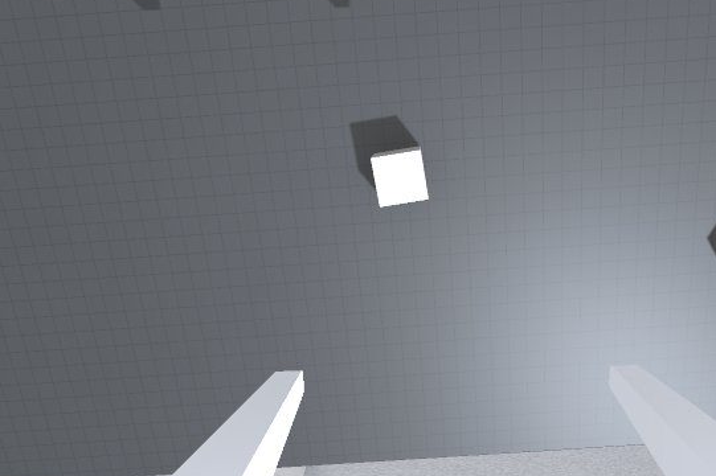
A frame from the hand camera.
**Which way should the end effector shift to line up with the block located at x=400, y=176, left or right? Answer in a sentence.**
Compared with the jaws, the block located at x=400, y=176 is off to the left.

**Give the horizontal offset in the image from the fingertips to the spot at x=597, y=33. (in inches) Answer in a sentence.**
Measured sideways from the fingers, the position of the spot at x=597, y=33 is 3.8 in right.

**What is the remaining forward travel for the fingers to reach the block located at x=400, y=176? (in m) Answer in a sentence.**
Ignoring sideways offset, the block located at x=400, y=176 is ahead of the fingertips along the approach axis by 0.168 m.

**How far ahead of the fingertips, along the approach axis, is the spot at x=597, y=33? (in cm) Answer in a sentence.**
Depth-wise, along the approach, the spot at x=597, y=33 lies in front of the fingers by 19.4 cm.

